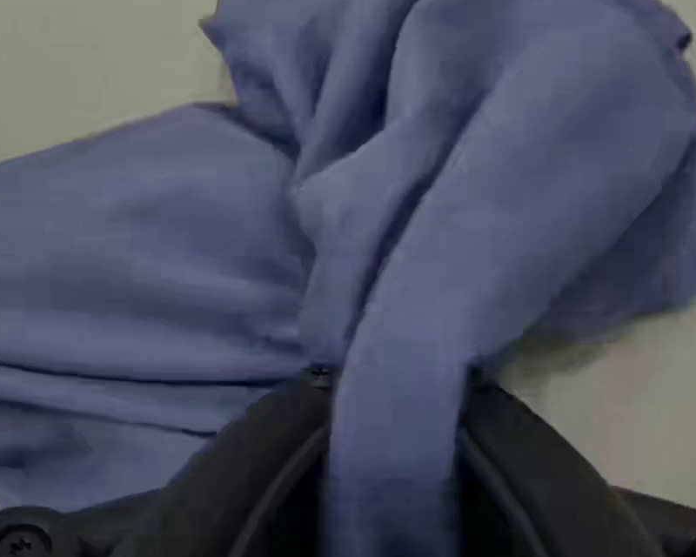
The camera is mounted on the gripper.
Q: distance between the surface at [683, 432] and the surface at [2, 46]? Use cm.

46.5cm

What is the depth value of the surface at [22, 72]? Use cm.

The camera is 27.2cm from the surface at [22, 72].

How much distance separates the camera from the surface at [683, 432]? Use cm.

About 13.0cm from the camera.

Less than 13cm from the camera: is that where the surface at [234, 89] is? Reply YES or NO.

NO.

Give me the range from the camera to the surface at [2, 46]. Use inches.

Roughly 11.7in from the viewpoint.

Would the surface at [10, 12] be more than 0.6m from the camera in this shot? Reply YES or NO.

NO.

